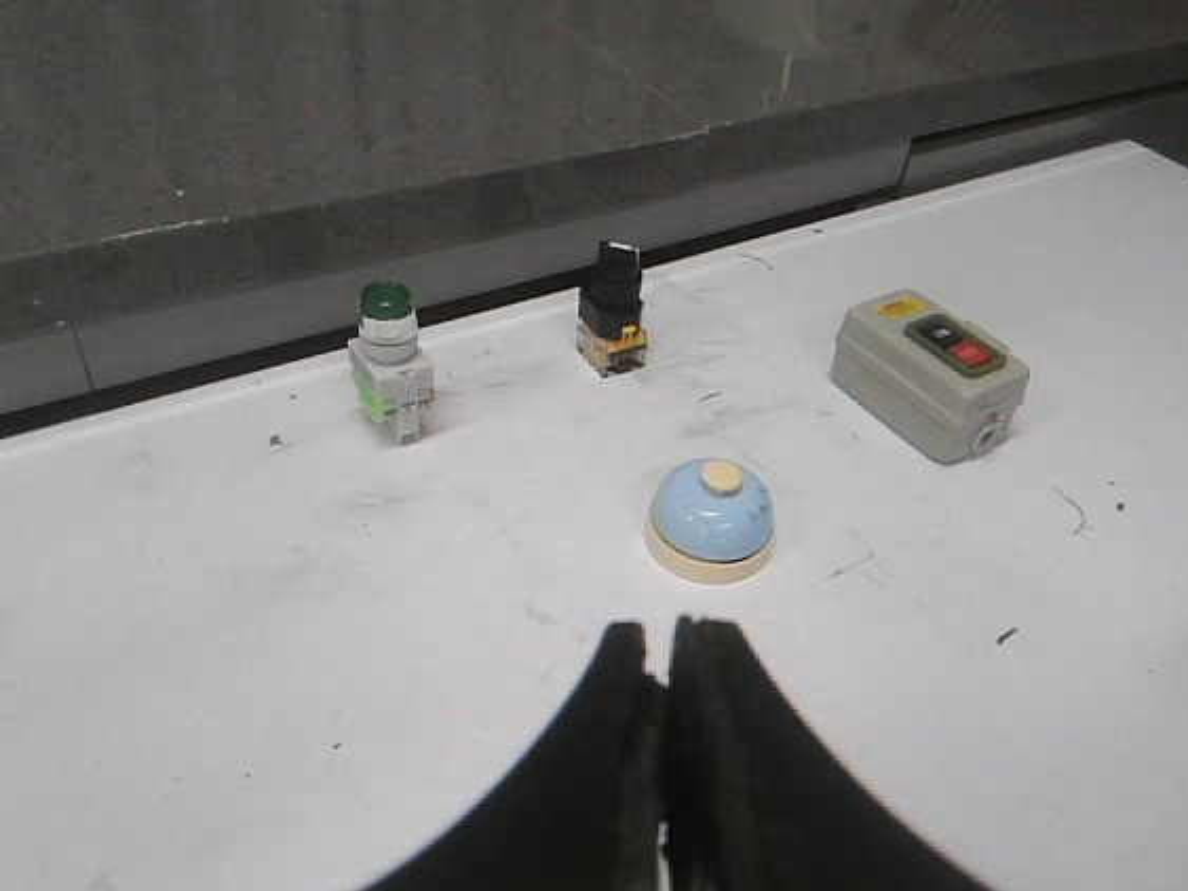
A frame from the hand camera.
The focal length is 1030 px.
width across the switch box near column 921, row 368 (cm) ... 7
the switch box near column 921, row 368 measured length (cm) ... 11
